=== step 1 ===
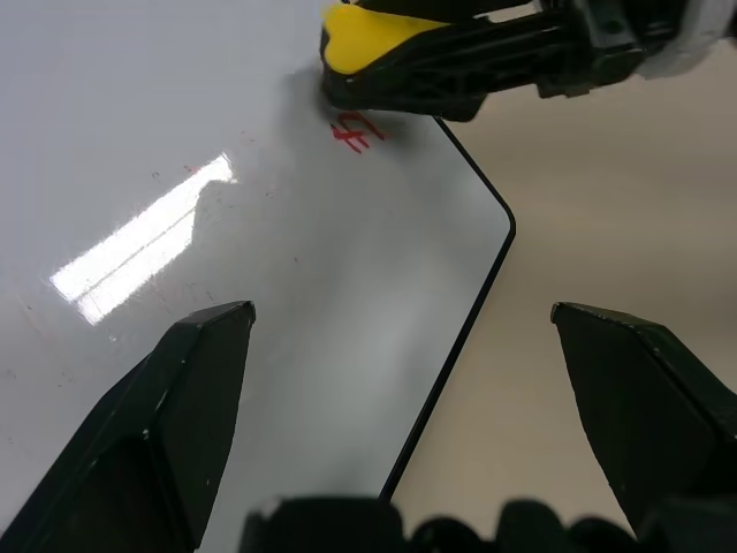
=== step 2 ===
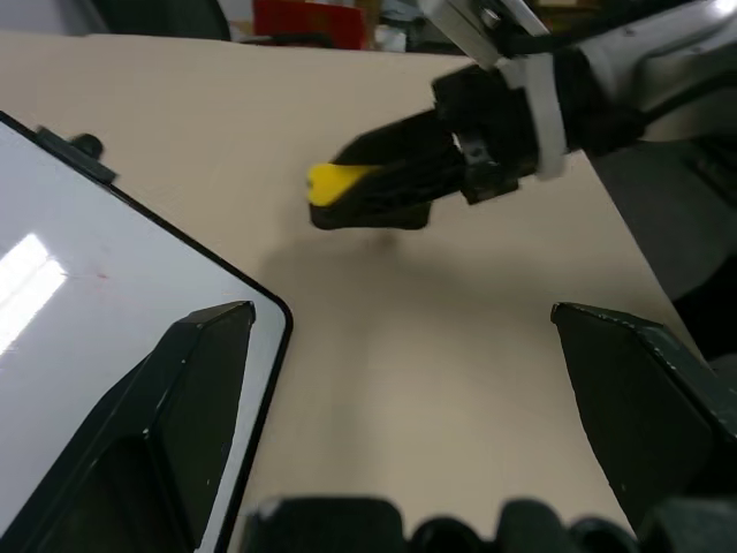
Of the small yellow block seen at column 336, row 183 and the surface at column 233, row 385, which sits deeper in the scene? small yellow block seen at column 336, row 183
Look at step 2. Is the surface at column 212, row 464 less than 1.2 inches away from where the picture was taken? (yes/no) no
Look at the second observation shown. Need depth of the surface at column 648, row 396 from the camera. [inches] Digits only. 2.7
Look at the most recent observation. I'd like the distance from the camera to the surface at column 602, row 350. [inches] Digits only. 3.3
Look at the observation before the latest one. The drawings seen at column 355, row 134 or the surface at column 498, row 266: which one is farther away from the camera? surface at column 498, row 266
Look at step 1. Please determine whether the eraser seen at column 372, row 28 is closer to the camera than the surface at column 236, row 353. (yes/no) no
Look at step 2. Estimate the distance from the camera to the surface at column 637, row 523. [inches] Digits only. 2.8
